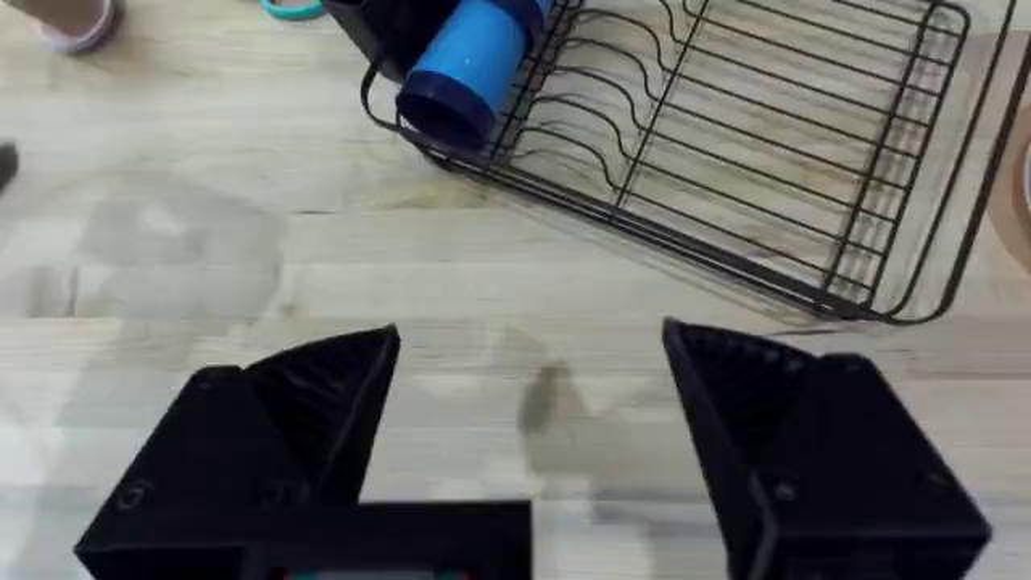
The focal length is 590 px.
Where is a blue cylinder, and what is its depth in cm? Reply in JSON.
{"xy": [453, 95], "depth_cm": 41.2}
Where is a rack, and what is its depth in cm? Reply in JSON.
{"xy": [749, 134], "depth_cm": 47.6}
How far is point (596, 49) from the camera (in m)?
0.51
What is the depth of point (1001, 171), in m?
0.45
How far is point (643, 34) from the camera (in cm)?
50.4
